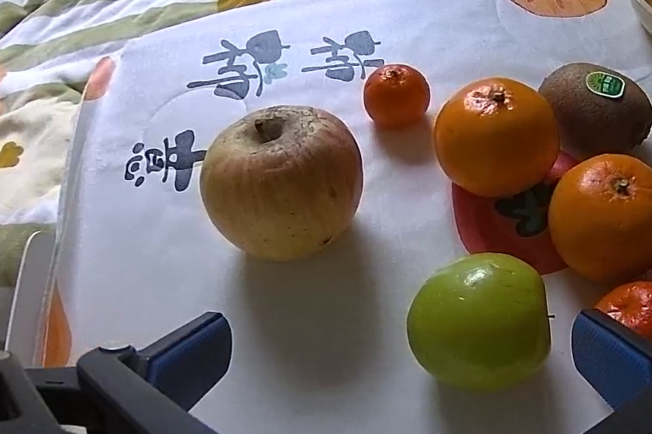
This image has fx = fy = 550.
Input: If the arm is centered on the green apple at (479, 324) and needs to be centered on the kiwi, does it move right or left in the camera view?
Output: right
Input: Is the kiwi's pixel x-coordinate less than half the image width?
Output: no
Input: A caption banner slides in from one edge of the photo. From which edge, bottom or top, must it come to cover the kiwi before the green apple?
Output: top
